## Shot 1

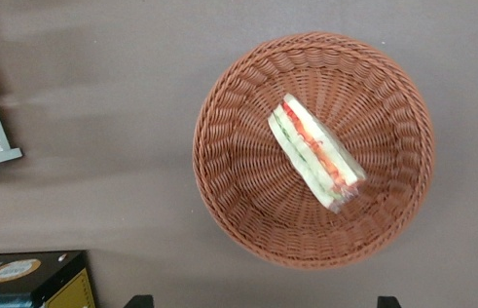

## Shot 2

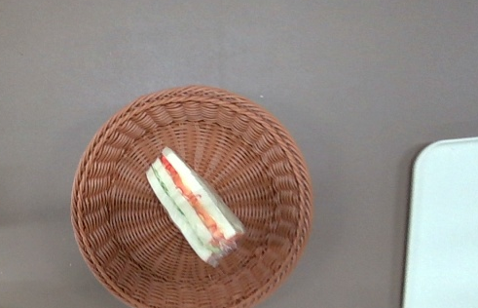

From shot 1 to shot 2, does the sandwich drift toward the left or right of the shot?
left
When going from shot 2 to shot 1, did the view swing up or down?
down
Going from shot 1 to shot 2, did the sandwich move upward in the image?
no
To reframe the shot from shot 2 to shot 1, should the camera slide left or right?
left
